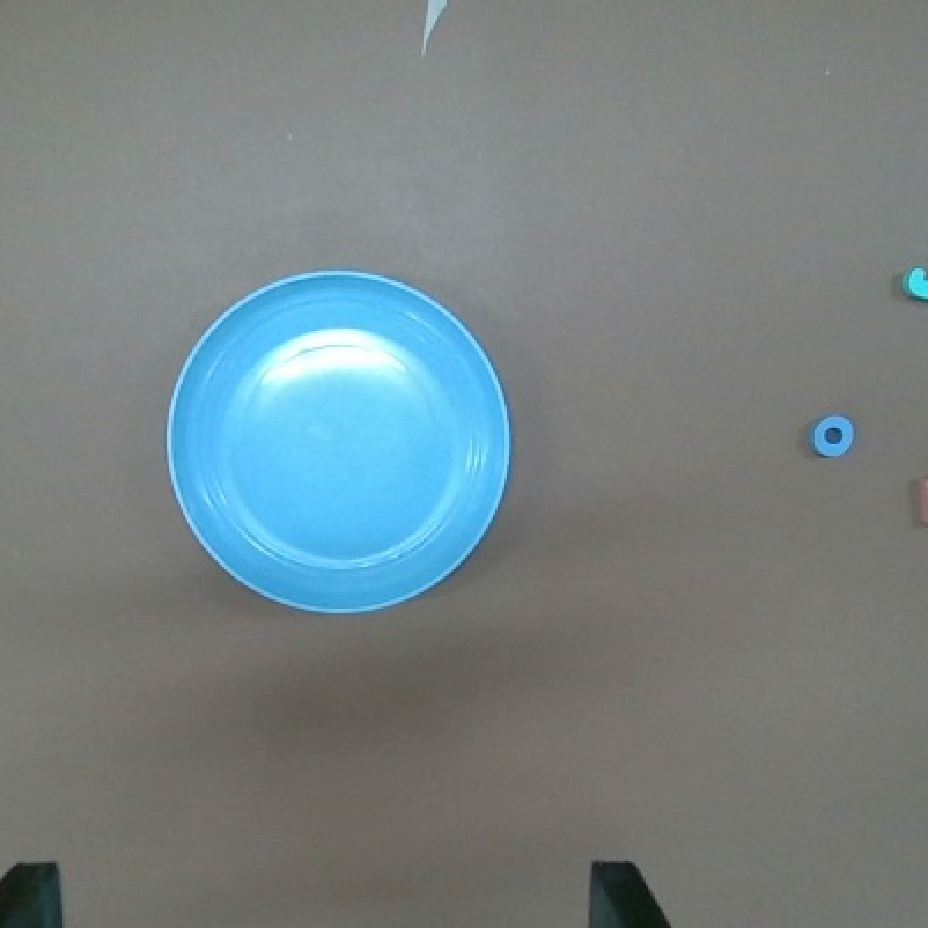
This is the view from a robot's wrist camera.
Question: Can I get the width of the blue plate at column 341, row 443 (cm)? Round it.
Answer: The real width of the blue plate at column 341, row 443 is roughly 20 cm.

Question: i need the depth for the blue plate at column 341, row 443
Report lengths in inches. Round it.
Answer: The estimated depth of the blue plate at column 341, row 443 from the camera is 21 in.

